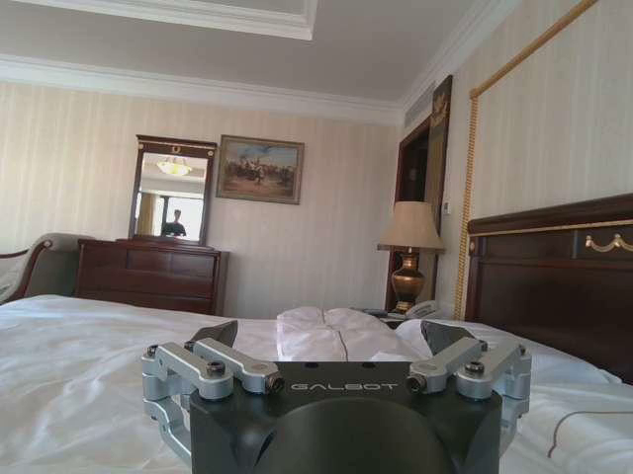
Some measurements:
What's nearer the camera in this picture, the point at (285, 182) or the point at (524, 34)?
The point at (524, 34).

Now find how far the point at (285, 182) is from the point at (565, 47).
2.55 m.

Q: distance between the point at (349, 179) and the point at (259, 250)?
1.12 m.

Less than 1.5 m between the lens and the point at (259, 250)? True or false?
False.

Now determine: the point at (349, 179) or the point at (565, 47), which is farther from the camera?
The point at (349, 179).

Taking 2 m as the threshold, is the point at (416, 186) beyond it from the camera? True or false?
True.

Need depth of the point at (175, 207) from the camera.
3.64 m.

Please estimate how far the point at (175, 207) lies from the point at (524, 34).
3.00 m.

